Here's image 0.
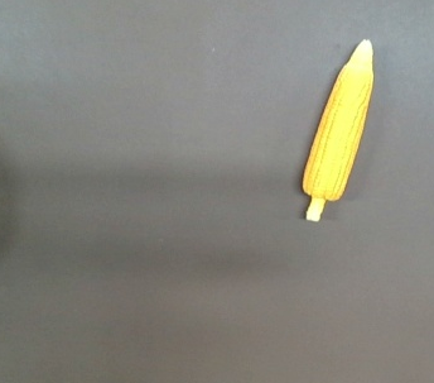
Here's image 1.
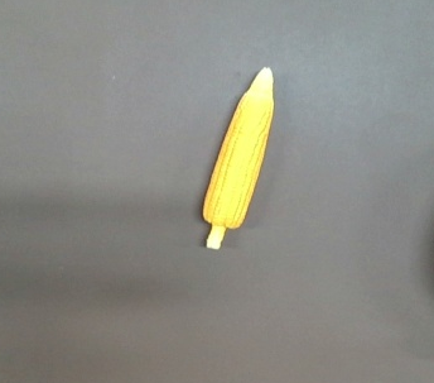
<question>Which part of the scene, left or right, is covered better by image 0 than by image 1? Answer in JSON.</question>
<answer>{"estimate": "left"}</answer>
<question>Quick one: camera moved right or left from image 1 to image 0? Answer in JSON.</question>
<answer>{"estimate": "left"}</answer>
